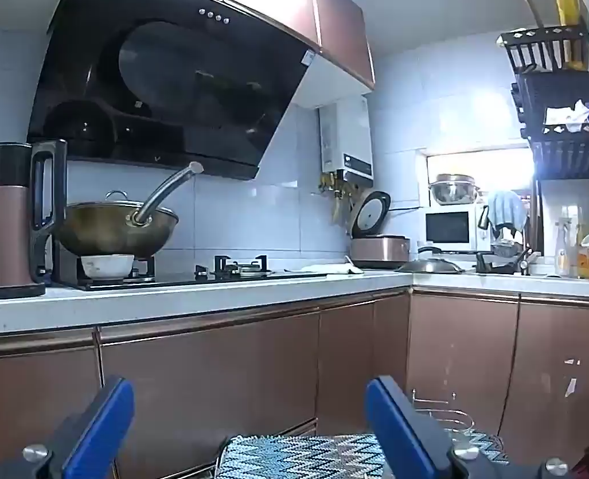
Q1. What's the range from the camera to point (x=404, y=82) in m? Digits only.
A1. 1.98

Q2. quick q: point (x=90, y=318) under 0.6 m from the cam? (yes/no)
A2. Yes

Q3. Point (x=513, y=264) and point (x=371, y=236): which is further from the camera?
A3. point (x=371, y=236)

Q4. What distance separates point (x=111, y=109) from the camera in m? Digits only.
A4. 0.87

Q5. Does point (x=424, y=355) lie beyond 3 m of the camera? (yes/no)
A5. No

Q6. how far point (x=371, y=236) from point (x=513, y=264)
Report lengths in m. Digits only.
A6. 0.74

